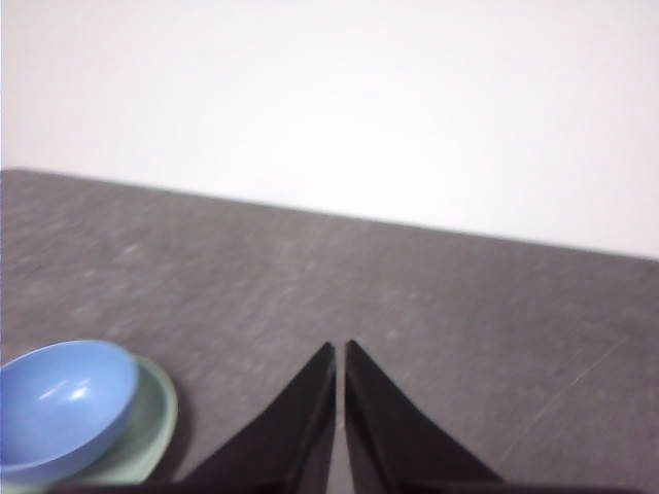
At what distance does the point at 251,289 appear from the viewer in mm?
620

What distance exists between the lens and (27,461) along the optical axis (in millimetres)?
388

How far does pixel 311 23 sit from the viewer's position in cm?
65.9

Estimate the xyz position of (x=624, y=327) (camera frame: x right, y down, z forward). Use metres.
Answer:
(0.355, 0.102, 0.577)

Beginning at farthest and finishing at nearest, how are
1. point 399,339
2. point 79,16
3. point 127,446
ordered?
1. point 79,16
2. point 399,339
3. point 127,446

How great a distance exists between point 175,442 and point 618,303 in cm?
56.5

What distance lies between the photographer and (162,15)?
703 mm

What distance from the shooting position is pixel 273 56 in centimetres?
69.4

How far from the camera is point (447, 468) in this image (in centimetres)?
6.9

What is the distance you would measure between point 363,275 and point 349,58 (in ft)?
1.030

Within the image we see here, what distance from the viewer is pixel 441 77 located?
2.150 feet

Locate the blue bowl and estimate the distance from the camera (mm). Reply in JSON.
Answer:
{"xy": [63, 401], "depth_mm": 440}

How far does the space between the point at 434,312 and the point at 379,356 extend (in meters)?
0.110

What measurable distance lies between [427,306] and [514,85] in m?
0.325

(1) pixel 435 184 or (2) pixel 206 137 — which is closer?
(1) pixel 435 184

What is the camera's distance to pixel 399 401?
0.089 m

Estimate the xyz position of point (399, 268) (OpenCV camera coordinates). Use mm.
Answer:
(89, 33, 674)

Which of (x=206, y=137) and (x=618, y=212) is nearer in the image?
(x=618, y=212)
